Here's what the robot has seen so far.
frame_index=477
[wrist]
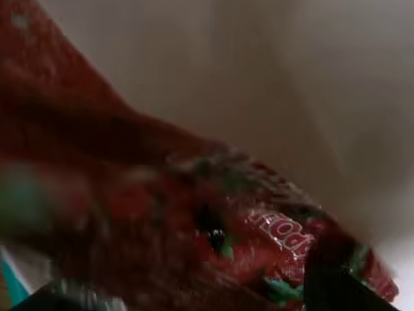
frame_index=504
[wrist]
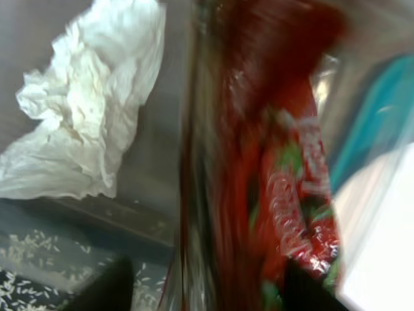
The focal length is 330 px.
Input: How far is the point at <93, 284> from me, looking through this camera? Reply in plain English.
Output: Depth: 73 millimeters.
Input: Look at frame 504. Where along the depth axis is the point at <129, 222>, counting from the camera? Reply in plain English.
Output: Its depth is about 269 millimeters.
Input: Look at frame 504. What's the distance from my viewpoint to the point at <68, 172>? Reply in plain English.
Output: Maybe 228 millimeters.
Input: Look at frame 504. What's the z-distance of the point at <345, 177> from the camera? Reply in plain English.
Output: I'd say 251 millimeters.
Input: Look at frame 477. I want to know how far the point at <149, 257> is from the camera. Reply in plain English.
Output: Estimated at 83 millimeters.
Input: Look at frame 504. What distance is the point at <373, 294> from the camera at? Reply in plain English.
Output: Close to 270 millimeters.
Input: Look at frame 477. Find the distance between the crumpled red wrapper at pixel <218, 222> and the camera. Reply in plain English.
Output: Roughly 89 millimeters.
